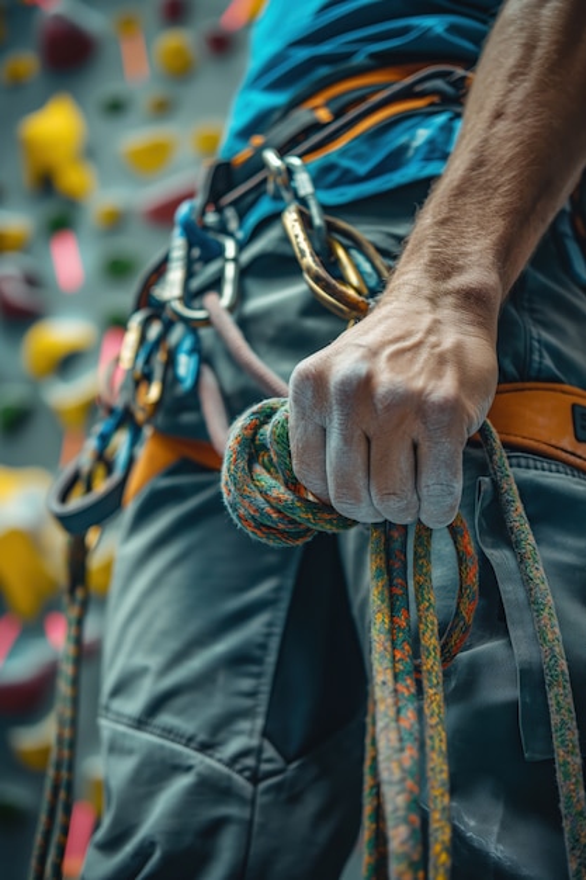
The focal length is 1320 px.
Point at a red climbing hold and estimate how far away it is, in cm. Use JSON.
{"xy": [65, 41], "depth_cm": 259.1}
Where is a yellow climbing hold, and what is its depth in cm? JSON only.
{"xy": [56, 148], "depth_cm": 249.2}
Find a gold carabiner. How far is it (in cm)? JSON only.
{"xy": [318, 273], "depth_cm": 104.5}
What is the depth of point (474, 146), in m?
1.01
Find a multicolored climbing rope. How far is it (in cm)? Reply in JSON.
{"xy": [63, 730], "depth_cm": 119.3}
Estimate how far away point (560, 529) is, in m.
1.01
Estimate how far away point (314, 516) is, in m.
0.94
